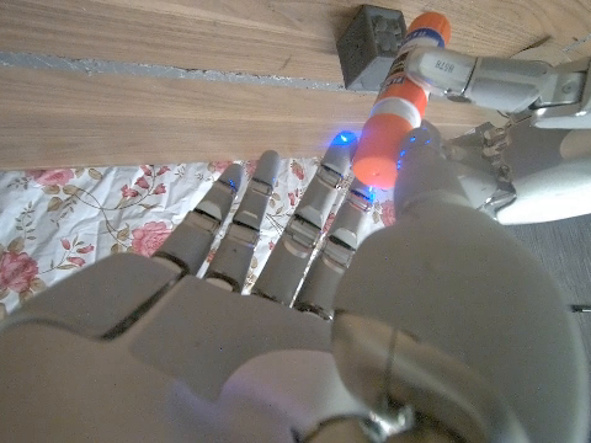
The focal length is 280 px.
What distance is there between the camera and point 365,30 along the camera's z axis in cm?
28.9

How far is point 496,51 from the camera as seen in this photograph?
17.18 inches

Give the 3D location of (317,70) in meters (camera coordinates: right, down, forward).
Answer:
(0.028, -0.182, 0.368)

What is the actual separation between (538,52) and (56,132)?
69.8cm

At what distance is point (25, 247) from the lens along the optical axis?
0.417 m

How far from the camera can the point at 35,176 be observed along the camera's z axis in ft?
1.428

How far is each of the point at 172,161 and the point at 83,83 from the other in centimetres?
24.1

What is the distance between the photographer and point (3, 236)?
40.7cm

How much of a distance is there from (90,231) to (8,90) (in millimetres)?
242

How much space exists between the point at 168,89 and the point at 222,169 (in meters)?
0.258

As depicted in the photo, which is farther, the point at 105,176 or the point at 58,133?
the point at 105,176

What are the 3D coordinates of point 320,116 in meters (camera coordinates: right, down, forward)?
(0.044, -0.172, 0.496)

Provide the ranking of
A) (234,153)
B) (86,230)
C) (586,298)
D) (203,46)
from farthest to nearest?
(586,298), (234,153), (86,230), (203,46)

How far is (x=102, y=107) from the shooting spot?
1.085 ft

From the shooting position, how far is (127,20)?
0.235 meters

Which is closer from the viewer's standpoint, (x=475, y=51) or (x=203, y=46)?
(x=203, y=46)

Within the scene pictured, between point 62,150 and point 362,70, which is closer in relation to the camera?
point 362,70

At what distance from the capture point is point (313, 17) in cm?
28.6

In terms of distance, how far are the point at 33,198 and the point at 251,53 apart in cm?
41.5

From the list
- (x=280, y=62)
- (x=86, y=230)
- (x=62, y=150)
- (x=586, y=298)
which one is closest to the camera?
(x=280, y=62)

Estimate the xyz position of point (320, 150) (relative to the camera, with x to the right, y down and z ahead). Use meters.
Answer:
(0.059, -0.156, 0.669)

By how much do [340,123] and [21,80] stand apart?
45.6 cm

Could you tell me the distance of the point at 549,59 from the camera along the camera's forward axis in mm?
434
